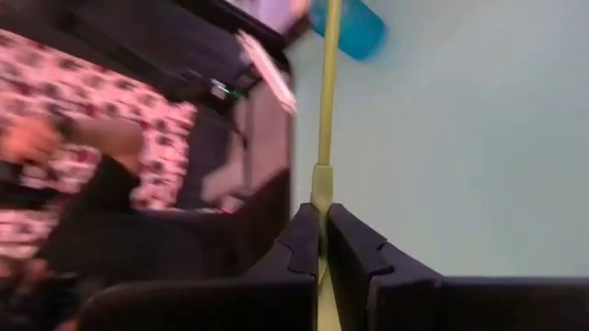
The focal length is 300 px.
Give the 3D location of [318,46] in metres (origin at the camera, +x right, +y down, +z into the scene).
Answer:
(0.030, -0.196, 0.491)

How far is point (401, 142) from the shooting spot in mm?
340

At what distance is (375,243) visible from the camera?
7.4 cm

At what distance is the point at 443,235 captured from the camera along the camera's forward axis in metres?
0.28

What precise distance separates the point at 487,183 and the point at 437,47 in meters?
0.16

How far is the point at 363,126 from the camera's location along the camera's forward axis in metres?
0.39

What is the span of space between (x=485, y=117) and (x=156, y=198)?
211.8 centimetres

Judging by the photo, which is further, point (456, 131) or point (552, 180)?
point (456, 131)

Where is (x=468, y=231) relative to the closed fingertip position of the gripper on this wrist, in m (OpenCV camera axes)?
(0.141, 0.041, 0.158)

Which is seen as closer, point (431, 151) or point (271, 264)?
point (271, 264)

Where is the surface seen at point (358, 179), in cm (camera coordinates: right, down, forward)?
(7.3, 1.8, 37.7)

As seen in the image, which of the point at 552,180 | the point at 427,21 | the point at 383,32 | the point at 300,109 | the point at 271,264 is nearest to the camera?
the point at 271,264

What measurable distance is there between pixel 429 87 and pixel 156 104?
209.4 cm

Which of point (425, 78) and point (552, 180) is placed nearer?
point (552, 180)

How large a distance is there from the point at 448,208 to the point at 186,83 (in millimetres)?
554

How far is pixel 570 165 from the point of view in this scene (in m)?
0.22

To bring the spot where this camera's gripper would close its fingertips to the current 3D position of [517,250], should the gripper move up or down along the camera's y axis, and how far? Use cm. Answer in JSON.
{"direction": "down", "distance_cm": 5.0}

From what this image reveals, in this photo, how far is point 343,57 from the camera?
0.44m

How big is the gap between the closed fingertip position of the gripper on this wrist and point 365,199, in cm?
26.2

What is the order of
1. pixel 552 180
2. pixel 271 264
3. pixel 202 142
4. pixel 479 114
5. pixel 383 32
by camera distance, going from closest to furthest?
pixel 271 264 → pixel 552 180 → pixel 479 114 → pixel 383 32 → pixel 202 142

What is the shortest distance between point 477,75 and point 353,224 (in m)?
0.28

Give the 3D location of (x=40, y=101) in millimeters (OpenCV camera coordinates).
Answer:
(-1494, -367, 1695)

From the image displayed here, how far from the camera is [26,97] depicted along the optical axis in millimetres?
1661

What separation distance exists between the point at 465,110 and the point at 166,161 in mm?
2087

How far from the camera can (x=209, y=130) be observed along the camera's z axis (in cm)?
224.1

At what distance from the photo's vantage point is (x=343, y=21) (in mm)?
364

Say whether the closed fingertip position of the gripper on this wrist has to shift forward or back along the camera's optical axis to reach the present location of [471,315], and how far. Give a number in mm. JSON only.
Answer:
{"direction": "back", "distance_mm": 73}
